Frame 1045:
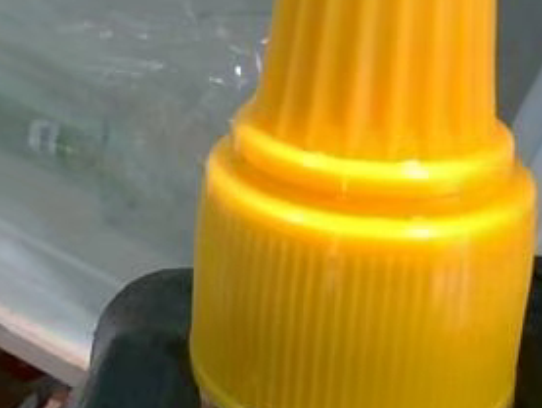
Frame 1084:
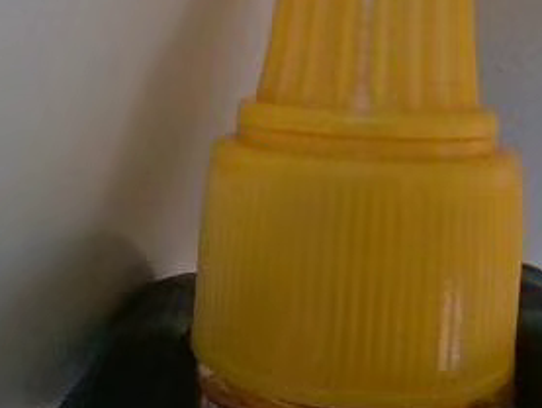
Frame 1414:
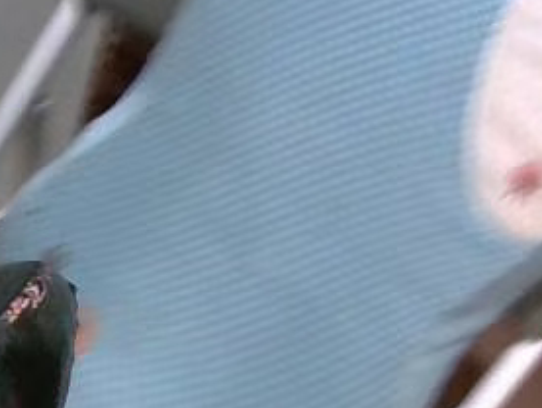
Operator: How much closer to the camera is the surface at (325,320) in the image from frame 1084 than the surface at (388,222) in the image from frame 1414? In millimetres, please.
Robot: 374
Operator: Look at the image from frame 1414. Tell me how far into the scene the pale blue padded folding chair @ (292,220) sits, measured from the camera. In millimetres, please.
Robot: 441
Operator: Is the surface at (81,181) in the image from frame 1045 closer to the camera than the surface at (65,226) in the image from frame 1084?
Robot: No.
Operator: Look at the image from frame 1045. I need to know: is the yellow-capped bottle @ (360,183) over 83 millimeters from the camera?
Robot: No.
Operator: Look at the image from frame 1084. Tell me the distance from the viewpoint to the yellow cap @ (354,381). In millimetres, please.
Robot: 60
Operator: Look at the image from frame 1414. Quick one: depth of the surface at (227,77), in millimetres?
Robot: 459
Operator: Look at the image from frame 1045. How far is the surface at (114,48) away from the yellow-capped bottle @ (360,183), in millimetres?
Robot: 340
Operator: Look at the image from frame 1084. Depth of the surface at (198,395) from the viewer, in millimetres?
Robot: 67
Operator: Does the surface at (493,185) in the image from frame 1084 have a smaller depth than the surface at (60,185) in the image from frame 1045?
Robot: Yes.
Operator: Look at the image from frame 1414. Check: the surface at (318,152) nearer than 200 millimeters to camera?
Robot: No.
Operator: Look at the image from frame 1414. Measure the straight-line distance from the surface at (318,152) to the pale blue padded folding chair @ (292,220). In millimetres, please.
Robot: 40
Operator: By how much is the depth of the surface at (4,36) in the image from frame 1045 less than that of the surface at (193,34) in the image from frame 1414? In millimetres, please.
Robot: 62
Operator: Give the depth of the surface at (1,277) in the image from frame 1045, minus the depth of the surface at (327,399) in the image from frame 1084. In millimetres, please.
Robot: 334
